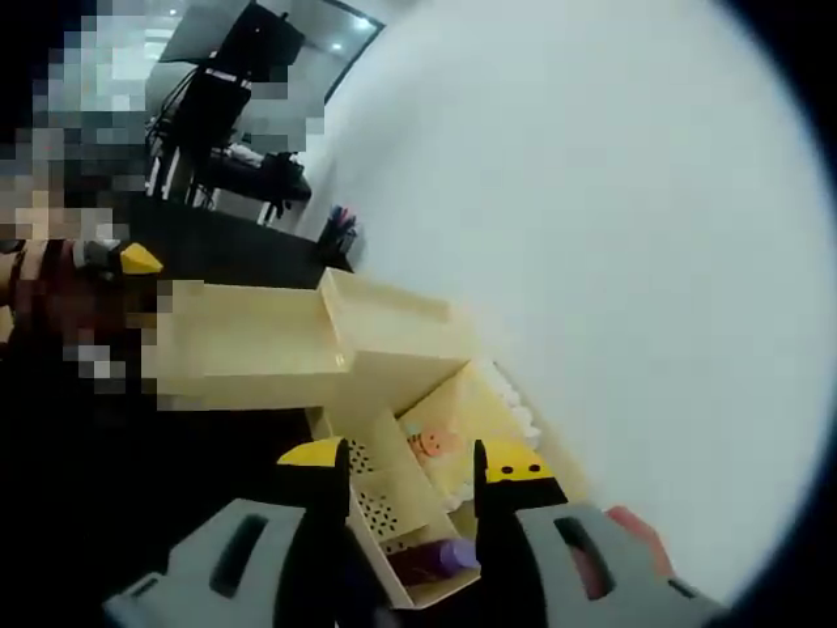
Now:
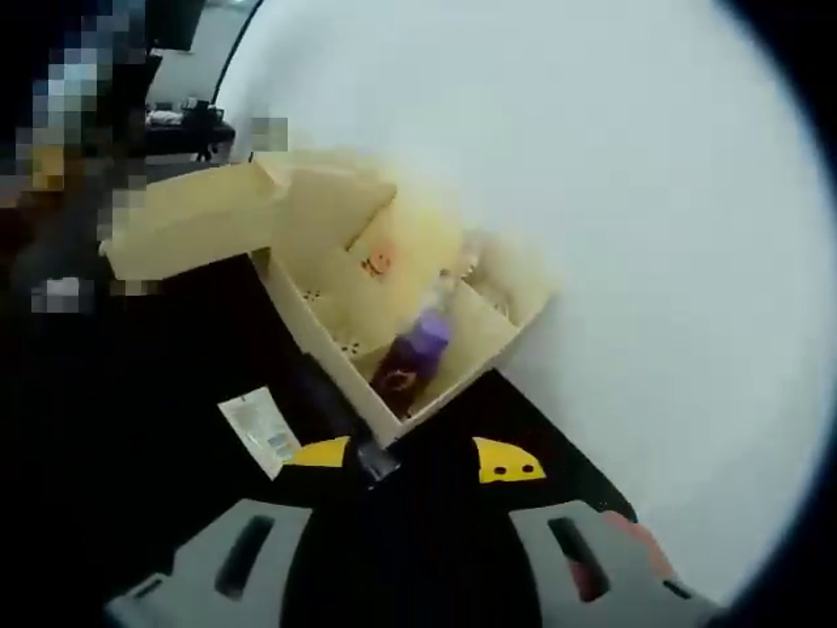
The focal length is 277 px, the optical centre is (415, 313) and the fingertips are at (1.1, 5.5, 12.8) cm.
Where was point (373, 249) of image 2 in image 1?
[425, 426]
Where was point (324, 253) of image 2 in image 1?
[376, 414]
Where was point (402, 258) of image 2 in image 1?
[452, 448]
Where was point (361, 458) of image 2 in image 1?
[376, 617]
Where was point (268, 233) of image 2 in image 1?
[323, 395]
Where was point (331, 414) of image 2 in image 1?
[354, 578]
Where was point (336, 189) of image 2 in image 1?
[399, 365]
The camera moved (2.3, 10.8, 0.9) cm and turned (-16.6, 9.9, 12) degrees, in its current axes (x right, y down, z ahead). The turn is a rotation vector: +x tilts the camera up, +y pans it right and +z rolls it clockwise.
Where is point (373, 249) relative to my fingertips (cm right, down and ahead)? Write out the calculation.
Same point in image 1: (425, 426)
Lens distortion: too large to triangulate
Depth by eye ≈ 30.4 cm
Right of the camera ≈ -4.7 cm
Down from the camera ≈ -7.2 cm
Offset = (right, down, depth) − fingertips = (-4.7, -7.2, 30.4) − (1.1, 5.5, 12.8) = (-5.8, -12.7, 17.6) cm
Would closing now pinch that exact spot? no
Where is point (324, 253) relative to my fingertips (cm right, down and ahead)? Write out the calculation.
Same point in image 1: (376, 414)
Lens distortion: too large to triangulate
Depth by eye ≈ 30.0 cm
Right of the camera ≈ -10.3 cm
Down from the camera ≈ -6.9 cm
Offset = (right, down, depth) − fingertips = (-10.3, -6.9, 30.0) − (1.1, 5.5, 12.8) = (-11.4, -12.4, 17.2) cm
Would closing now pinch that exact spot? no
